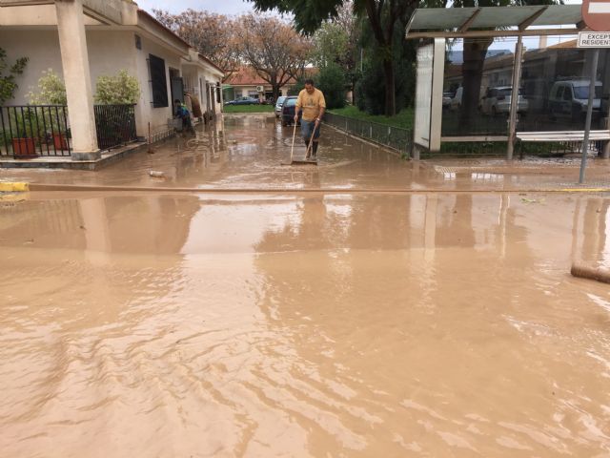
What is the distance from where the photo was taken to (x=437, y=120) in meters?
11.4

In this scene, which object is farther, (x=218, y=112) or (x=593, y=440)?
(x=218, y=112)

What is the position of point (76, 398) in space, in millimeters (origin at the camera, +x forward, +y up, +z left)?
(2996, -975, 1315)

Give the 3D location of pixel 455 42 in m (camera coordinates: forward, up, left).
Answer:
(11.78, 4.22, -3.40)

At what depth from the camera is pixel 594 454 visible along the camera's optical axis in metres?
2.54

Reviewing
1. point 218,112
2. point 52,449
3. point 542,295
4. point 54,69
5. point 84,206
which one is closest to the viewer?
point 52,449

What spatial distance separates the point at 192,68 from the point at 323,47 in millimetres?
16177

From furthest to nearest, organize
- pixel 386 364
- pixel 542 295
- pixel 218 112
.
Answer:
pixel 218 112 → pixel 542 295 → pixel 386 364

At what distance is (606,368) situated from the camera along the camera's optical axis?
3.27 m

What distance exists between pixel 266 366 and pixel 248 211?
14.2ft

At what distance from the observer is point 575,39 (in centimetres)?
1146

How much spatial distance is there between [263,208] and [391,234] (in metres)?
2.15

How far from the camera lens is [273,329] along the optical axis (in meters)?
3.84

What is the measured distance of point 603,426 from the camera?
274cm

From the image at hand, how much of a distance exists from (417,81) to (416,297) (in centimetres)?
892

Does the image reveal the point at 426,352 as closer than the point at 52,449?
No

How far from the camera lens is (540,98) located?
1194cm

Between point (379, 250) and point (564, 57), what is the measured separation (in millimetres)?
8768

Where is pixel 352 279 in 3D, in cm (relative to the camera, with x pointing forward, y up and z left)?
(484, -47, -44)

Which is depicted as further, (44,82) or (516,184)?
(44,82)

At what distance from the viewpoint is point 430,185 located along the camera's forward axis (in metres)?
9.16

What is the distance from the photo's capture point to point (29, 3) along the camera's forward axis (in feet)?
37.2

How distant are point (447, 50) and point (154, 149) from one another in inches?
344
